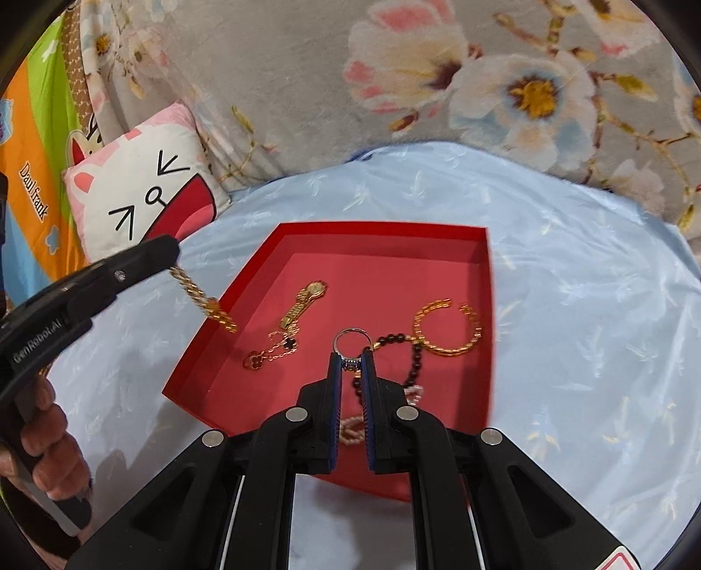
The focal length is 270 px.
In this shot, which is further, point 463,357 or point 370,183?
point 370,183

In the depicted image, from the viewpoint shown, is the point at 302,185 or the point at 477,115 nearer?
the point at 477,115

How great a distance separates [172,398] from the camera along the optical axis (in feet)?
0.603

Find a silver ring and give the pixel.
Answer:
[352, 340]

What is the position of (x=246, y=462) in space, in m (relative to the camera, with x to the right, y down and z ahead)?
(-0.030, 0.048, 0.062)

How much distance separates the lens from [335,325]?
0.258 m

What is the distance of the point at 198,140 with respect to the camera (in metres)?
0.468

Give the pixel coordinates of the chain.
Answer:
[206, 303]

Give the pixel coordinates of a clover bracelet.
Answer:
(272, 351)

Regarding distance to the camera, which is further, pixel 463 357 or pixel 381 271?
pixel 381 271

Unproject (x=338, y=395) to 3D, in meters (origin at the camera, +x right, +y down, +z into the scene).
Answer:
(-0.005, 0.036, 0.092)

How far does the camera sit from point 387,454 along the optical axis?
6.7 cm

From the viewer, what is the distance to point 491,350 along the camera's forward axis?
0.158 m

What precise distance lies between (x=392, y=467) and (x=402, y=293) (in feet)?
0.689

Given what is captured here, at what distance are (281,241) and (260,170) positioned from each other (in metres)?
0.282

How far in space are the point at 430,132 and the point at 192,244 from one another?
0.441m

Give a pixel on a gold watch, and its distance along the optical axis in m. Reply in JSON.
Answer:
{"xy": [307, 298], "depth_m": 0.280}

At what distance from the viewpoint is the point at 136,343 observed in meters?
0.297

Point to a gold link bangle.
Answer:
(449, 327)

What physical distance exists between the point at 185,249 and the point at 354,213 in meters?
0.317

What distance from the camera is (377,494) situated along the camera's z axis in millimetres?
146

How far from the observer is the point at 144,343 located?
0.294m

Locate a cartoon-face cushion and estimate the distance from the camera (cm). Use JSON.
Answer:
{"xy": [145, 193], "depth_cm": 37.6}
